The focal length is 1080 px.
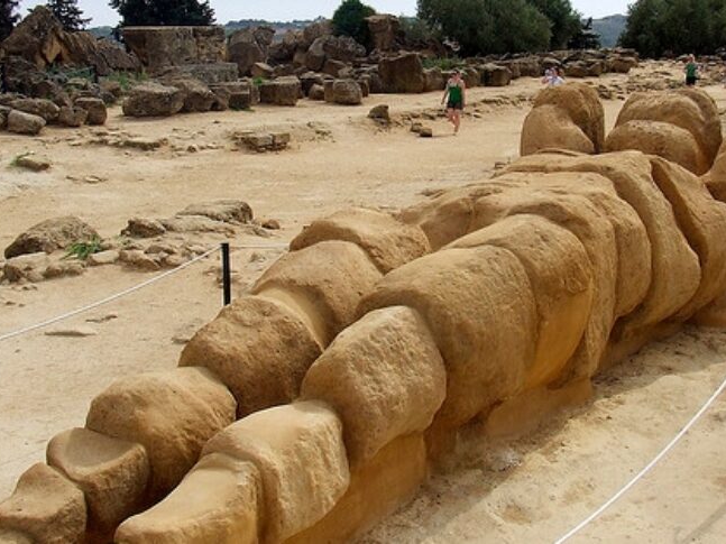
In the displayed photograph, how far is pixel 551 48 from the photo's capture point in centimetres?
4166

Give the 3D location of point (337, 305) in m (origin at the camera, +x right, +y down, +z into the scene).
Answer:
(-0.12, 0.16, 5.20)

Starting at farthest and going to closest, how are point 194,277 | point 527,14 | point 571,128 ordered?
point 527,14
point 194,277
point 571,128

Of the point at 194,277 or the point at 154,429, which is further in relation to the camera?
the point at 194,277

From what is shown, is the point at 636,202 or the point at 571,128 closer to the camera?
the point at 636,202

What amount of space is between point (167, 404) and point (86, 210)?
984 centimetres

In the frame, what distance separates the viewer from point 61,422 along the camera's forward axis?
6729 mm

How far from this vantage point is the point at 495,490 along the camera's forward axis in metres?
5.21

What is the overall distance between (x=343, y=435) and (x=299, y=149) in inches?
562

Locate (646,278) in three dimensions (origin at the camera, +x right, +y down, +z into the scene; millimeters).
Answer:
(1664, 40, 6266)

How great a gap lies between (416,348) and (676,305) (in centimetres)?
269

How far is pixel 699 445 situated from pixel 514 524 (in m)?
1.41

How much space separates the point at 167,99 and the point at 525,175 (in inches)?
556

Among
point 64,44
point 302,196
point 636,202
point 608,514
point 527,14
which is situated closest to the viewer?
point 608,514

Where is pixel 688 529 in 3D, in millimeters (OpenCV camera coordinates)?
(1494, 1186, 4895)

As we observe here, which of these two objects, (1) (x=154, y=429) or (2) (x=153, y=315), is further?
(2) (x=153, y=315)

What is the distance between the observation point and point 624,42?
139 ft

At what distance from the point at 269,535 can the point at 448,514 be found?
123 centimetres

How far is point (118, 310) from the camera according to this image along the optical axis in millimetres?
8957

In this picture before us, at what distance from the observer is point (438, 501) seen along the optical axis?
5.08 meters

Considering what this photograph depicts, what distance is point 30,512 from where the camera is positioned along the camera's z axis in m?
3.97

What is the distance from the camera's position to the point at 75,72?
24653 millimetres

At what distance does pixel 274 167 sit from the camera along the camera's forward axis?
1679 centimetres
